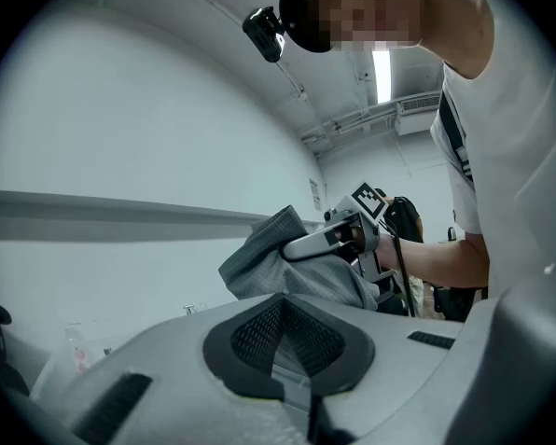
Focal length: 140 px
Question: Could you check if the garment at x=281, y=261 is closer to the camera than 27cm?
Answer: yes

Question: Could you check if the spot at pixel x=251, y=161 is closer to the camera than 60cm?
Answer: no

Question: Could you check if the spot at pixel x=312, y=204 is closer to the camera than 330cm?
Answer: yes

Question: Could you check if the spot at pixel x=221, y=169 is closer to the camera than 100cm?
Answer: yes

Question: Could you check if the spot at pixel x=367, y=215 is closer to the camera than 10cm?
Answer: no

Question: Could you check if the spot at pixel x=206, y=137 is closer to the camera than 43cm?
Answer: no

